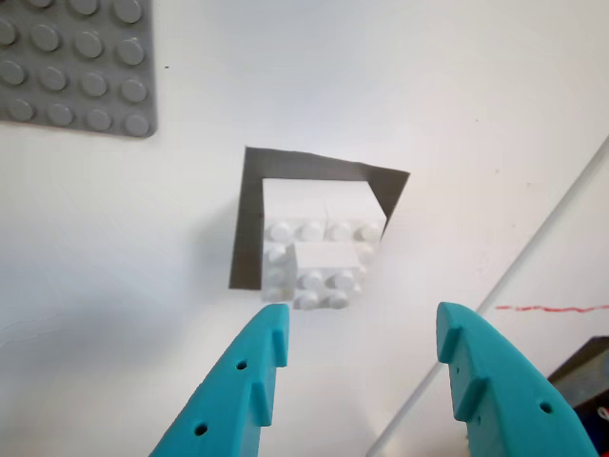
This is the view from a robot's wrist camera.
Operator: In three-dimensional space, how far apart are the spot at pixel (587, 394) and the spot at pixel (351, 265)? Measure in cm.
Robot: 20.3
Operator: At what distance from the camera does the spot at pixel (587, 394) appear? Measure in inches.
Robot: 7.5
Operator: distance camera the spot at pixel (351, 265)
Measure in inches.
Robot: 3.3
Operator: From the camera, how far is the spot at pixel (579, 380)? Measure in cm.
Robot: 19.0
